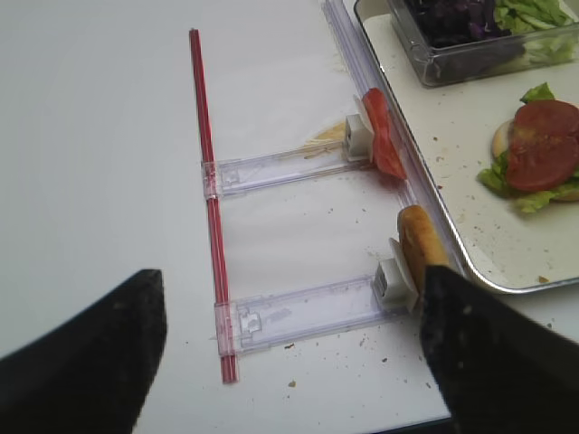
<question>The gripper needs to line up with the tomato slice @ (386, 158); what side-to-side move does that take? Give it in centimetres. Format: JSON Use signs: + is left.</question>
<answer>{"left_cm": -8.0}</answer>
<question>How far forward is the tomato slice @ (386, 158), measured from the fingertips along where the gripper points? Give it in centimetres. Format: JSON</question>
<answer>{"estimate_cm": 24.3}</answer>
